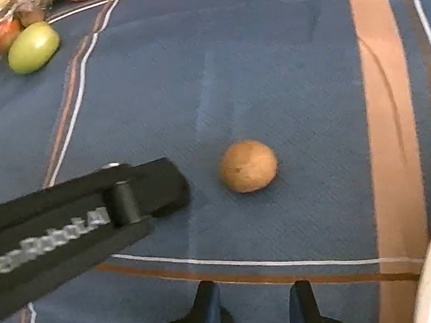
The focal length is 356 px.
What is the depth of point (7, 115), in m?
0.243
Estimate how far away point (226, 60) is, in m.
0.201
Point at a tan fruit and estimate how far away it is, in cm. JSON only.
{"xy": [248, 166], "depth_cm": 15.8}
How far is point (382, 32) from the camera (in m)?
0.183
